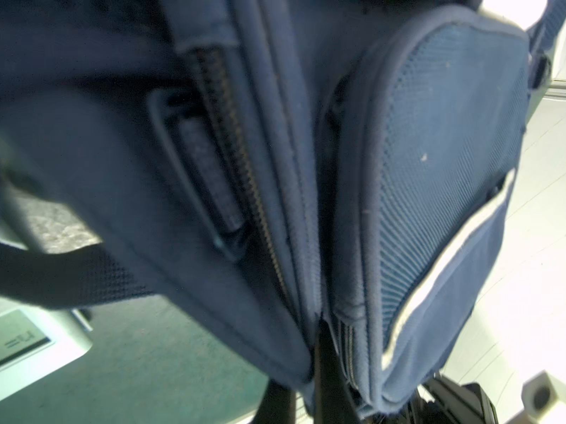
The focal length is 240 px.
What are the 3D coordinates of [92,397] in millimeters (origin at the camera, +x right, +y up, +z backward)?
(-119, -110, -162)

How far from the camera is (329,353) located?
82mm

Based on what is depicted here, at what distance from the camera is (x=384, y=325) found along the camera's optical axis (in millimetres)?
100

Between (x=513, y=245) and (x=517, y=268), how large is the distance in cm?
5.5

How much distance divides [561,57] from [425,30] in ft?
2.721

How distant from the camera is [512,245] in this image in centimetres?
57.6

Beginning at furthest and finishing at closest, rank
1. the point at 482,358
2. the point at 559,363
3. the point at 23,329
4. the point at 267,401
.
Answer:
the point at 482,358 > the point at 559,363 > the point at 23,329 > the point at 267,401

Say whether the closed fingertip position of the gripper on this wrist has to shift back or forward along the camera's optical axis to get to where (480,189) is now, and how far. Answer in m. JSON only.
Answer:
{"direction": "forward", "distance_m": 0.026}

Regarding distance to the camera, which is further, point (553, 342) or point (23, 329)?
point (553, 342)

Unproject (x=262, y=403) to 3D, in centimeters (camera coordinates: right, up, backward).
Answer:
(-0.5, -4.8, -6.5)

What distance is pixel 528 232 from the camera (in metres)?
0.558

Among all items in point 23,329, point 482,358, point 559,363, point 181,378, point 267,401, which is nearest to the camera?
point 267,401

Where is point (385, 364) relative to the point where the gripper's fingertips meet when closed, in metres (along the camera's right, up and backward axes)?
(0.039, -0.017, -0.011)

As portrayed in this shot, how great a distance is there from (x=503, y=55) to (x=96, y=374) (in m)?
0.264

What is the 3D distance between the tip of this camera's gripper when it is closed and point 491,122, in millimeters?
129

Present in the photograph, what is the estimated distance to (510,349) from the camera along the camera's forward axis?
532mm

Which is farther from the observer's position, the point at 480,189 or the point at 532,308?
the point at 532,308

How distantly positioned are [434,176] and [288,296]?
6.6 cm

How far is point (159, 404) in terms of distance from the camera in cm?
19.8

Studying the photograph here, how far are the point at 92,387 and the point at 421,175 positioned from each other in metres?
0.215

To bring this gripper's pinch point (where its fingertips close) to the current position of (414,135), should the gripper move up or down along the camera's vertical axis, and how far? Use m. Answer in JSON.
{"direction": "up", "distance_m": 0.069}

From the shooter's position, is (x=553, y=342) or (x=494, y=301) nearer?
(x=553, y=342)

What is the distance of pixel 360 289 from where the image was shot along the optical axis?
0.272 ft

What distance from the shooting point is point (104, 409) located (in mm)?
171

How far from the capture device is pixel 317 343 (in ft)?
0.281

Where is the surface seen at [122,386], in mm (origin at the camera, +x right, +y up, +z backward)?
(-107, -110, -171)

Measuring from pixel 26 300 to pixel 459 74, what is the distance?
162mm
